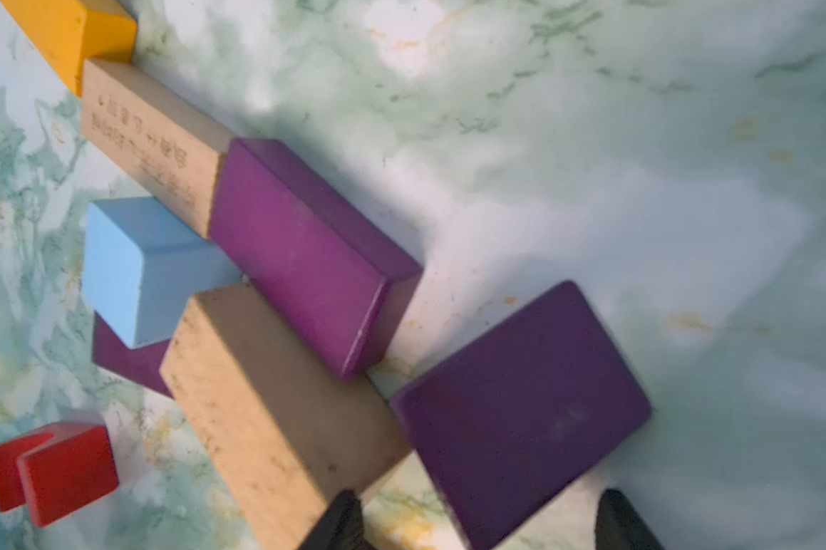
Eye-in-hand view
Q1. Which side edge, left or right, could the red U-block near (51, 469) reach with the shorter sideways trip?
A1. Left

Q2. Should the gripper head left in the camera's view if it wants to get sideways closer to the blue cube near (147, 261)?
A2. Yes

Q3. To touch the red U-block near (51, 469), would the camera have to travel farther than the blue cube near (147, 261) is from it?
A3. Yes

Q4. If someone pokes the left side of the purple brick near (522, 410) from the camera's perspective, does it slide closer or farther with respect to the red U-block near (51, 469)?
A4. Farther

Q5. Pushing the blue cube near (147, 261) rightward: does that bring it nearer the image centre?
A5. Yes

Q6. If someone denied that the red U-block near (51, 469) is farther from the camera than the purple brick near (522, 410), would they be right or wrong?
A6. Wrong

